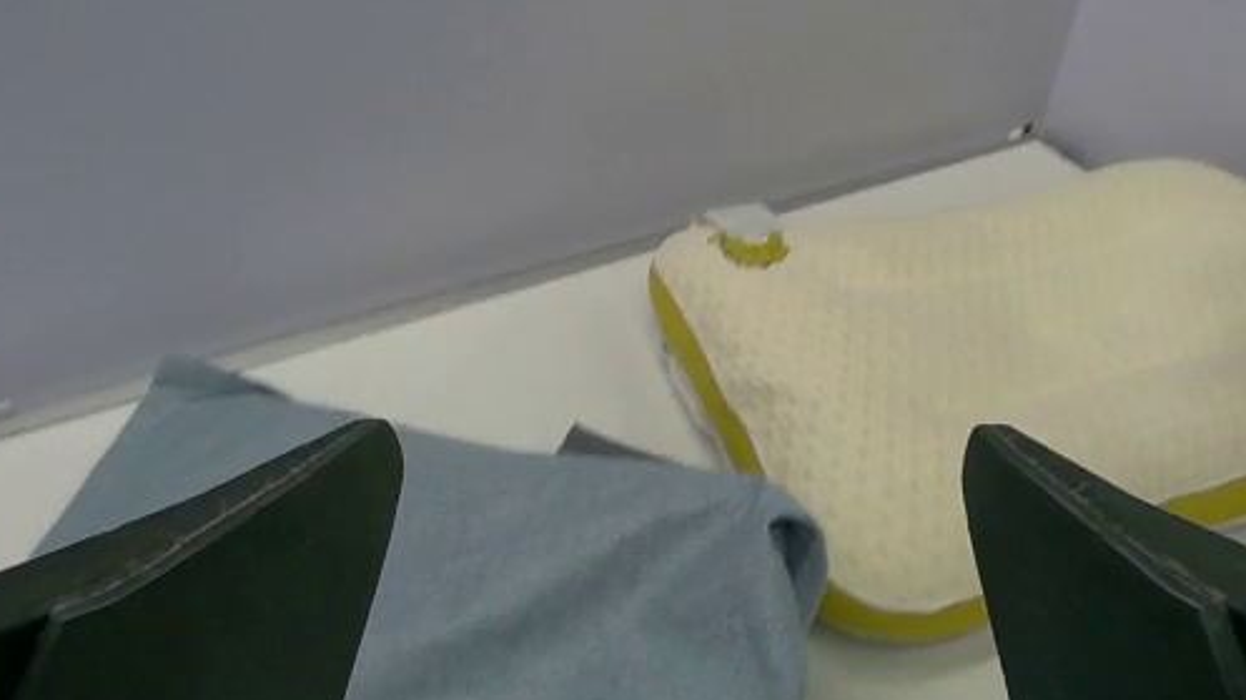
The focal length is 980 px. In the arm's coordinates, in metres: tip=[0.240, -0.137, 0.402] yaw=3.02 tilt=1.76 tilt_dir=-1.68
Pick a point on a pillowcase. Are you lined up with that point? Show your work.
Pillowcase: pixel (502, 666)
Going straight down, the gripper lands: below the picture
Gap right in the picture: about -0.077 m
Gap up in the picture: about 0.153 m
Picture right, in the arm's axes = (cos(yaw), sin(yaw)) = (cos(3.02), sin(3.02)) = (-0.993, 0.121)
Picture up, in the arm's axes = (-sin(yaw), cos(yaw)) = (-0.121, -0.993)
Move = gap right * picture right + gap up * picture up = -0.077 * (-0.993, 0.121) + 0.153 * (-0.121, -0.993) = (0.058, -0.161) m
Target = tip + move = (0.240, -0.137) + (0.058, -0.161) = (0.298, -0.298) m
Length of the move = sqrt(0.058^2 + (-0.161)^2) = 0.171 m
Lined up (within 0.02 m)? 0.171 >= 0.02, so no
